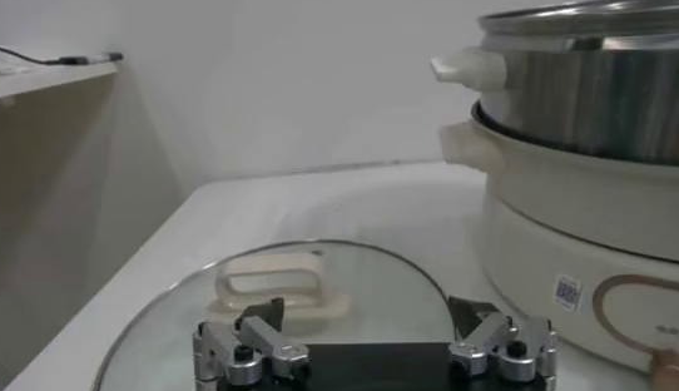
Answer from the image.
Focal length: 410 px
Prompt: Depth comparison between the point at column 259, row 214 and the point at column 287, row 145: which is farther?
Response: the point at column 287, row 145

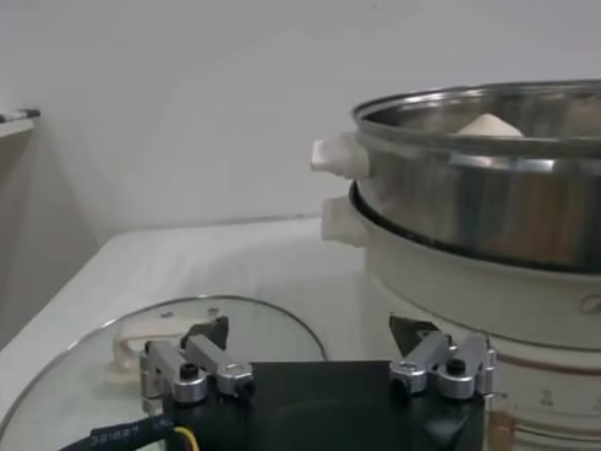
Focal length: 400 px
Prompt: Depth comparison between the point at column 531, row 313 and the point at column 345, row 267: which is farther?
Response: the point at column 345, row 267

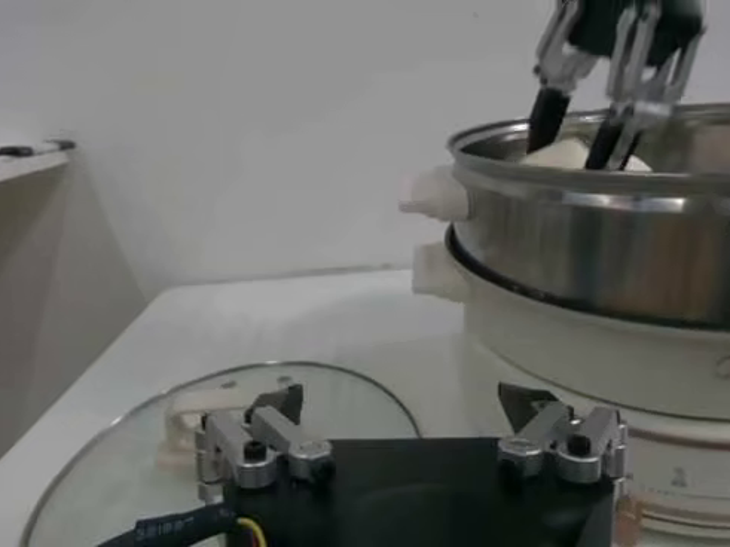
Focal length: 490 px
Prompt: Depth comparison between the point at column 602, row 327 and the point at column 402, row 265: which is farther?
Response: the point at column 402, row 265

